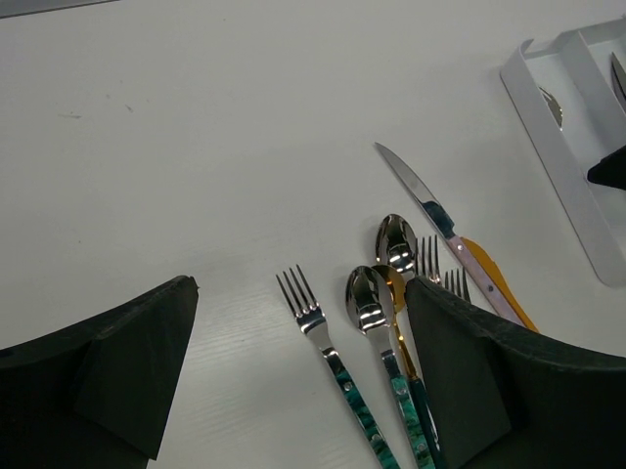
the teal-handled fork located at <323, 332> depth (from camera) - 33 centimeters
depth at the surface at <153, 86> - 38 centimeters
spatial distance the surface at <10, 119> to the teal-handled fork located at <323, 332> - 36 centimeters
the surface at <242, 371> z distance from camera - 32 centimeters
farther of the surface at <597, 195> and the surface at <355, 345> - The surface at <597, 195>
